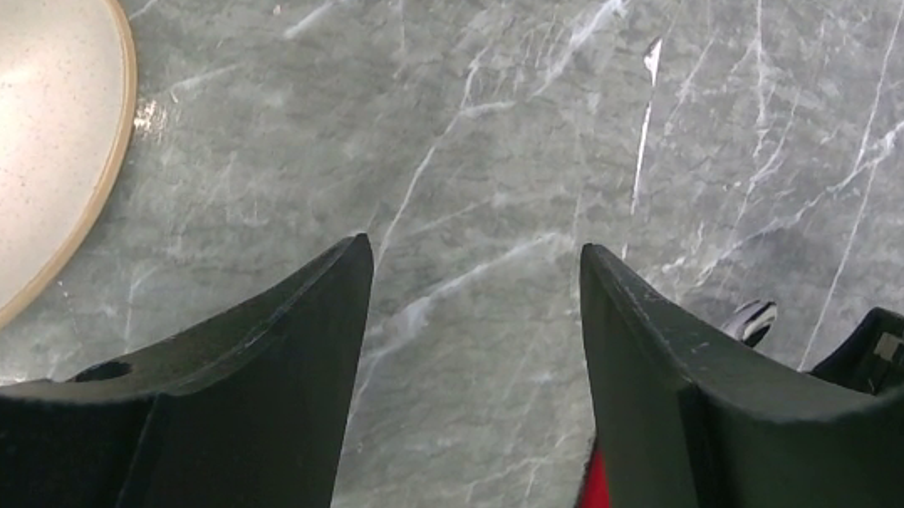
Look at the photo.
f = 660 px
Compared with the fingertips, the cream plate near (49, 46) sits off to the side by 14 cm to the left.
Measured along the approach axis, the fingertips are short of the cream plate by 8 cm.
